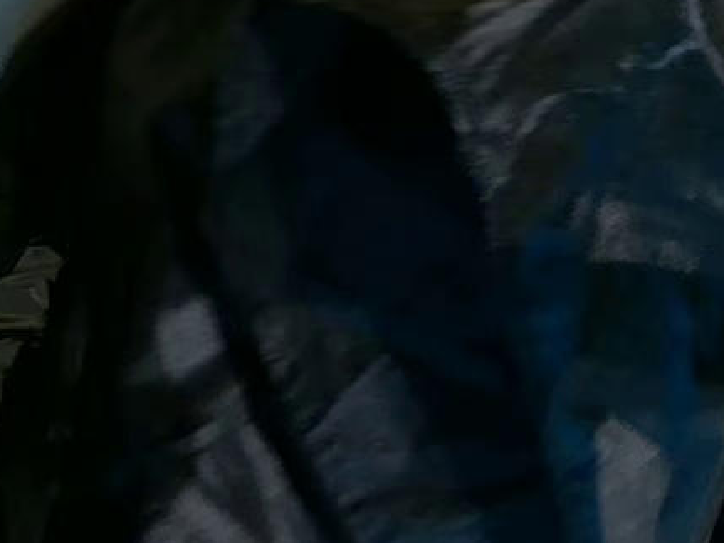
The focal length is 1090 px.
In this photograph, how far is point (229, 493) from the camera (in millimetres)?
147

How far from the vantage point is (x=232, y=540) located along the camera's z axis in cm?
14.9

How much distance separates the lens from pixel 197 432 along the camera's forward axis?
0.144 meters

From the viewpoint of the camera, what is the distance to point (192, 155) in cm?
14.3

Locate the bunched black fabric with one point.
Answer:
(439, 301)

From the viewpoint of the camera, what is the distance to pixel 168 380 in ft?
0.472
